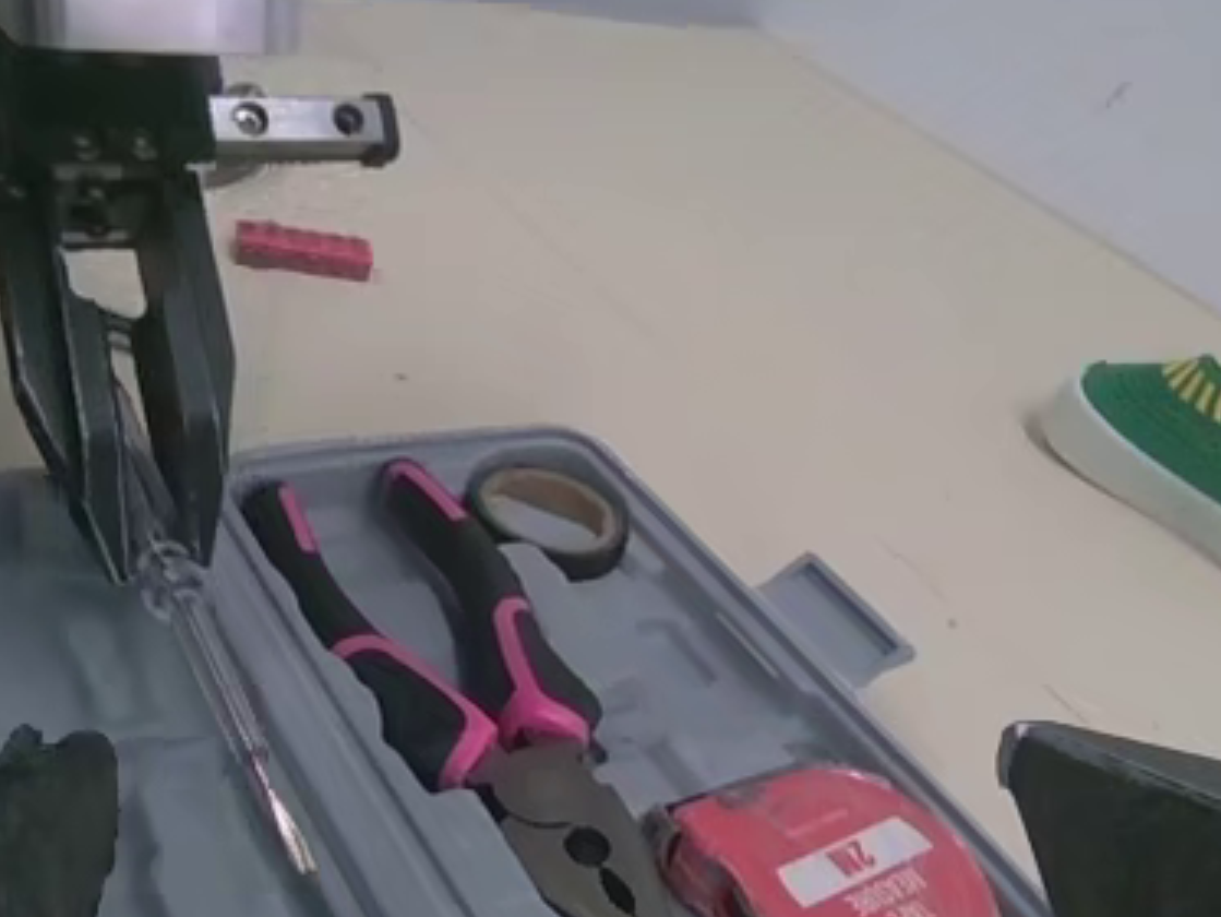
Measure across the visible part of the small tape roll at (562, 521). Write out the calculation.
Real size: about 4.5 cm
Endpoints: (478, 479), (624, 552)
Apparent size = sqrt((624 - 478)^2 + (552 - 479)^2) = 163 px
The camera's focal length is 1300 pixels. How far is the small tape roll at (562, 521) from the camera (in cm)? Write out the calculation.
Distance = focal length * real size / apparent size = 1300 * 4.5 / 163 = 35.9 cm
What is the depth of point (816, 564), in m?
0.323
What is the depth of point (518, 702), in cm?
27.1
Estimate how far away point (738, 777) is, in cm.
27.8
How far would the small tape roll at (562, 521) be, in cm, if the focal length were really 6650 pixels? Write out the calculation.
Distance = focal length * real size / apparent size = 6650 * 4.5 / 163 = 183.6 cm
